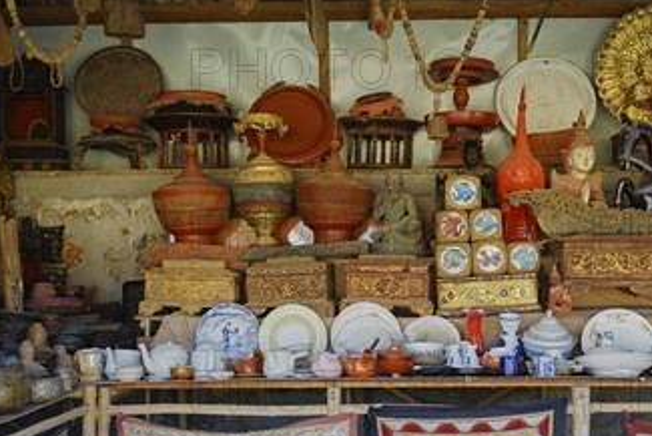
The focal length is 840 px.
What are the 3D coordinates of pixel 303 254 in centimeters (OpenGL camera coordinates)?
(-12, -20, -453)

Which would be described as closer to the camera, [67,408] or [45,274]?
[67,408]

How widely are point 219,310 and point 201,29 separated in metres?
2.73

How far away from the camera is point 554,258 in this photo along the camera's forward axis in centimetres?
433

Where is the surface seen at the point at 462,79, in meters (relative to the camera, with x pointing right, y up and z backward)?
(0.93, 0.94, -5.71)

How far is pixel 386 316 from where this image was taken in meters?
4.31

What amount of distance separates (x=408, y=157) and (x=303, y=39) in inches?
47.8

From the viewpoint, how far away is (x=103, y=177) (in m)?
5.71

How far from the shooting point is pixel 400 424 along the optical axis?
366 cm

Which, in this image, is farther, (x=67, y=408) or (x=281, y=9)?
(x=281, y=9)

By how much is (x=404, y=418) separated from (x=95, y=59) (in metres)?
3.78

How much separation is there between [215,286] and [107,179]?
5.18 feet

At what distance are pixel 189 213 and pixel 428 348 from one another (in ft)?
5.17

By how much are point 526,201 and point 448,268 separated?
53 cm

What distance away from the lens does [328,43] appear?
18.9ft

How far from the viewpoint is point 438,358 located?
401 cm

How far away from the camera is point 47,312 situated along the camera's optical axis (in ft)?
15.9

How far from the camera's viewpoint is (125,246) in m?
5.64

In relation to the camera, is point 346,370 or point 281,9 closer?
point 346,370

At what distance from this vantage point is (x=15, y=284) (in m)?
4.86

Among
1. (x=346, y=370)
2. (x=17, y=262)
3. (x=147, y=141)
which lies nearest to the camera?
(x=346, y=370)

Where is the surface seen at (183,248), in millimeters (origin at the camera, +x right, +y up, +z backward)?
(-765, -168, -4590)

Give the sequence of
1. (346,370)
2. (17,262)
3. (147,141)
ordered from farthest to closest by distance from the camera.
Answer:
(147,141)
(17,262)
(346,370)
